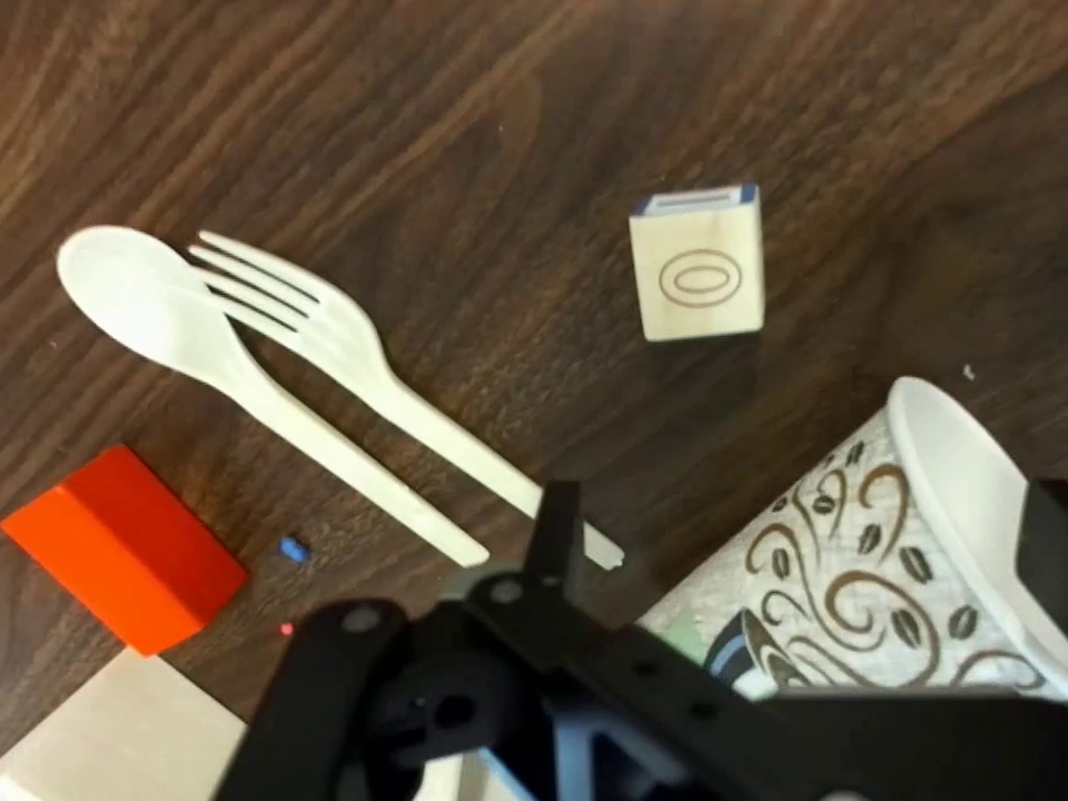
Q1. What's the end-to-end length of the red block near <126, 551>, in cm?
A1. 6.0 cm

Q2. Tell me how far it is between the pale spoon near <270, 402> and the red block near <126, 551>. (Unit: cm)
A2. 6.5 cm

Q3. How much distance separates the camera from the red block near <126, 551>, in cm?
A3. 25.0 cm

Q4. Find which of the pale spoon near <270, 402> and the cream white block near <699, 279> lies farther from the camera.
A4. the pale spoon

